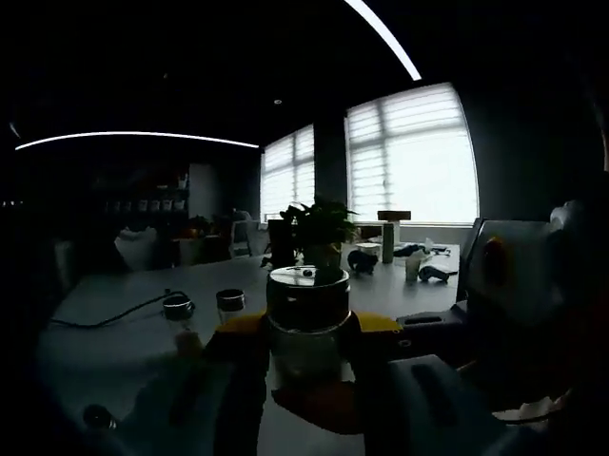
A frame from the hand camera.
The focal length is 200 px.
estimated depth of pixel [230, 141]	3.4 metres
farther from lens, pixel [310, 184] or pixel [186, 208]	pixel [186, 208]
lens-to-pixel [173, 283] distance	0.7 metres
more distant: pixel [453, 179] or pixel [184, 332]	pixel [453, 179]
